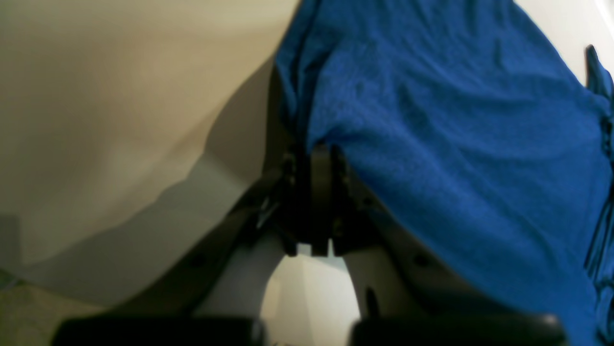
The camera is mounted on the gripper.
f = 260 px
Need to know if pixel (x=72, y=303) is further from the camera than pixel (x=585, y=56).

No

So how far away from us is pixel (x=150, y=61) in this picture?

0.132 m

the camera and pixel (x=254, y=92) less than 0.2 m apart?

Yes

